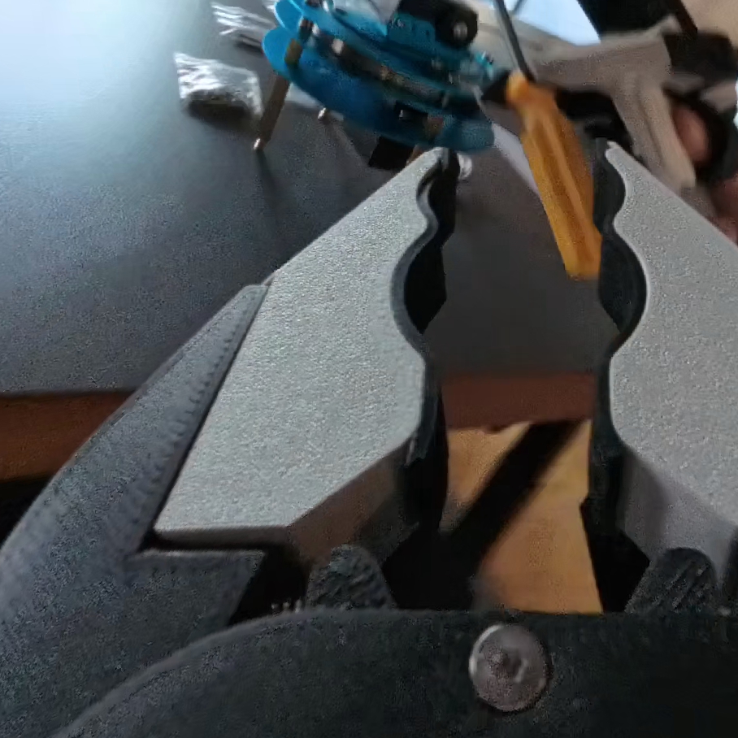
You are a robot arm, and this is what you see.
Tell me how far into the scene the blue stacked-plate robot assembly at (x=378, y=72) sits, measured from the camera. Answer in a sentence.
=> The camera is separated from the blue stacked-plate robot assembly at (x=378, y=72) by 26.5 cm.
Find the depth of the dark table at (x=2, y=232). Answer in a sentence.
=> In this image, the depth of the dark table at (x=2, y=232) is roughly 22.6 cm.
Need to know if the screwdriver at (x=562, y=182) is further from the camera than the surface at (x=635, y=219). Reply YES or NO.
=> YES
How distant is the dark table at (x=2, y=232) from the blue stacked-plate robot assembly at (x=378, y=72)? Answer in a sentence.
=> Measured point to point, the blue stacked-plate robot assembly at (x=378, y=72) and the dark table at (x=2, y=232) are 14.2 cm apart.
